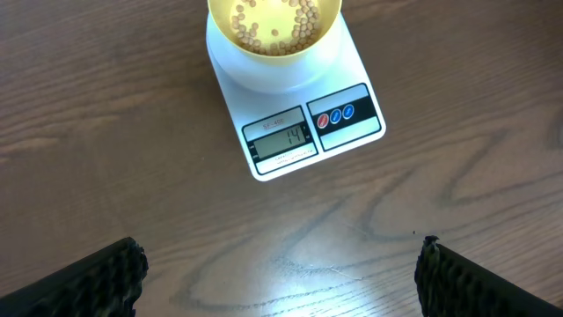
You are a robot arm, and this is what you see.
Operator: Can you tell me the distance from the gripper's fingers to the white scale at <305, 111>? Use cm. Return JSON.
Robot: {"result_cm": 22.6}
Operator: Can you tell me the distance from the gripper's fingers to the yellow bowl at <273, 13>? Use cm. Return JSON.
Robot: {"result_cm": 26.9}
